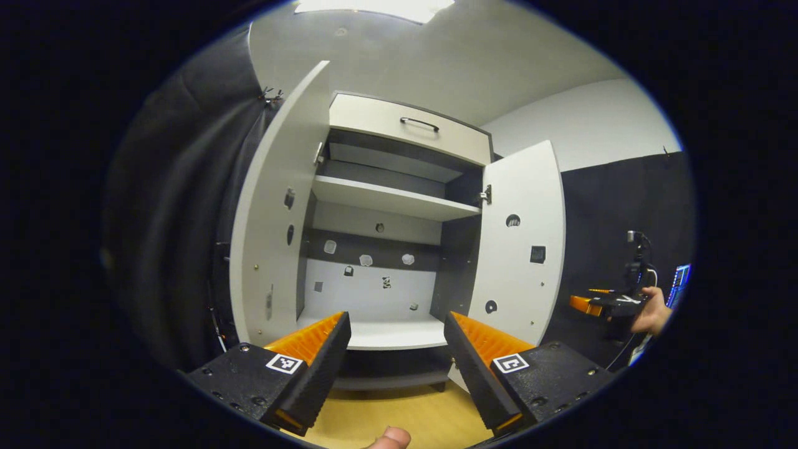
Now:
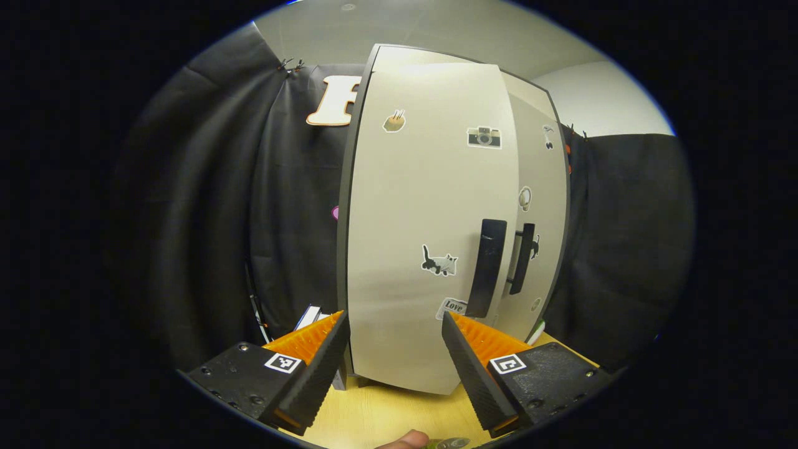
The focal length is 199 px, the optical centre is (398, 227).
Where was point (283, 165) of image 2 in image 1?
hidden
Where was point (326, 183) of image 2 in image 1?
hidden
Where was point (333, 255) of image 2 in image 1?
hidden
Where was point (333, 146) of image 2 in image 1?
hidden
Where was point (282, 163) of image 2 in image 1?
hidden
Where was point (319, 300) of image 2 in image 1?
hidden
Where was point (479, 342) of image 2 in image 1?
on the gripper
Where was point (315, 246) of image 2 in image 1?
hidden
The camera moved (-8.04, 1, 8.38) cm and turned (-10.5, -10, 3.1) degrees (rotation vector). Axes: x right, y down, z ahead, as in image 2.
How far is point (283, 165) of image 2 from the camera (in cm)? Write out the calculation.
Same point in image 1: hidden, so can't triangulate
Depth ≈ 59.1 cm
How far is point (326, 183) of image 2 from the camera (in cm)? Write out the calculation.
Same point in image 1: hidden, so can't triangulate
Depth ≈ 64.2 cm
